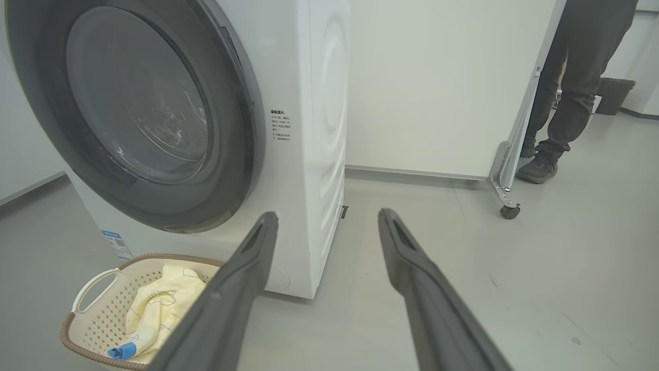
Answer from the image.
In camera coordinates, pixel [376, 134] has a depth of 1.02 m.
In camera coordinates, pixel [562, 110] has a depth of 1.07 m.
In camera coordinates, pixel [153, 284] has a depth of 0.54 m.
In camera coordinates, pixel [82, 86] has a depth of 0.45 m.
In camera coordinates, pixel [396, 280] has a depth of 0.09 m.
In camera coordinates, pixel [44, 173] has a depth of 1.03 m.
